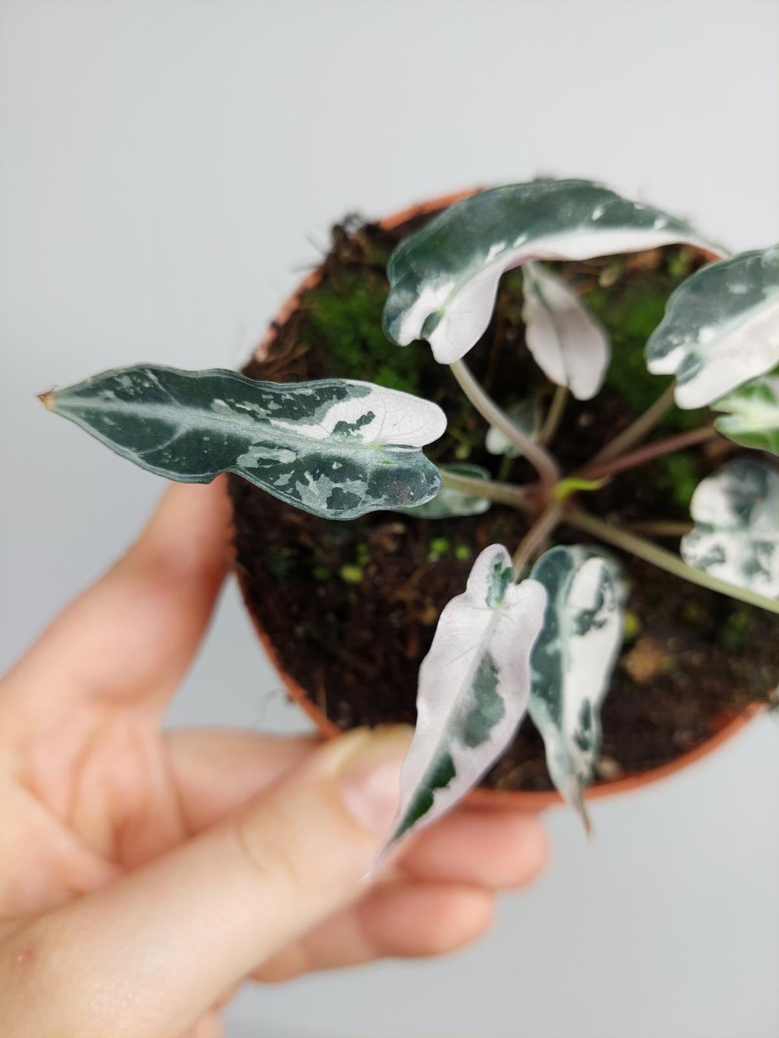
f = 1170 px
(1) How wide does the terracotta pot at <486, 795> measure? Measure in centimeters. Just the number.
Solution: 9.3
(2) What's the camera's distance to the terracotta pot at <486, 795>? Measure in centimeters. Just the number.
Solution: 18.6
